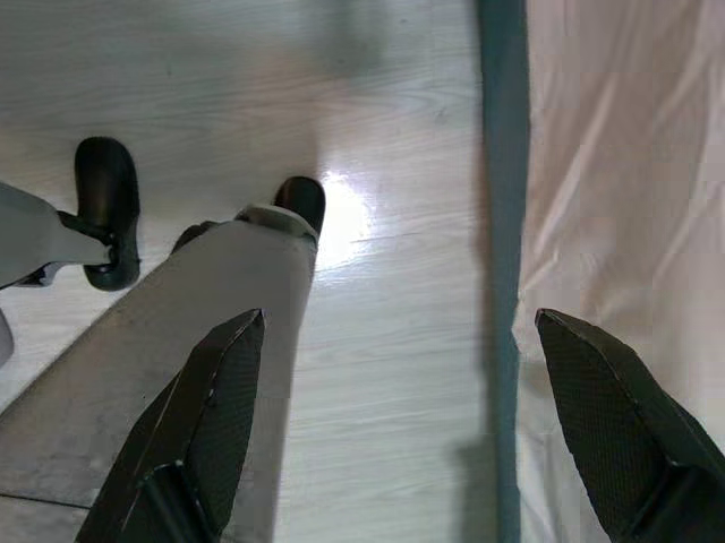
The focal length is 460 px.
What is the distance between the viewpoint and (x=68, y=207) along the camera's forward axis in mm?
585

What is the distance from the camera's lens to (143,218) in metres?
0.59

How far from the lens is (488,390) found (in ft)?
2.29

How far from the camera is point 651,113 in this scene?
0.25 metres

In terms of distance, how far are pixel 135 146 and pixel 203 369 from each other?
1.865ft

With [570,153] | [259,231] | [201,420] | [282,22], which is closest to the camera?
[201,420]

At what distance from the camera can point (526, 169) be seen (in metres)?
0.40

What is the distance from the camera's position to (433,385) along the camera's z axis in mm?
693

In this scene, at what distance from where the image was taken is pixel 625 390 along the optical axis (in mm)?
78

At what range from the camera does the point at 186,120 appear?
1.831 ft

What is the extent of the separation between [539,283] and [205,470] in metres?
0.39

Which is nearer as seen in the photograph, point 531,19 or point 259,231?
point 259,231

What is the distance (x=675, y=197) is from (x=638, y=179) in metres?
0.03

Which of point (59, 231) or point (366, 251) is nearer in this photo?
point (59, 231)

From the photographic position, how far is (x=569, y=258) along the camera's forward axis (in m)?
0.36

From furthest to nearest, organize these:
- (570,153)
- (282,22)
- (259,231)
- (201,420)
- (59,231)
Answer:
(282,22) → (59,231) → (570,153) → (259,231) → (201,420)

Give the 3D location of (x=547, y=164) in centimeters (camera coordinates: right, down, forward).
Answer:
(14.6, -8.0, 36.1)

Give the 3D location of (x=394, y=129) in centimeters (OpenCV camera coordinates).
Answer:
(3.9, -17.2, 57.5)

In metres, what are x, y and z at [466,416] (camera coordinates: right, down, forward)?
(0.160, 0.235, 0.713)

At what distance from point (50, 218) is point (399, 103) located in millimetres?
394

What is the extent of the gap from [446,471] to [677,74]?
0.68 metres

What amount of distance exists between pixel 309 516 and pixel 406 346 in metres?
0.36

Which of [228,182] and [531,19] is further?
[228,182]
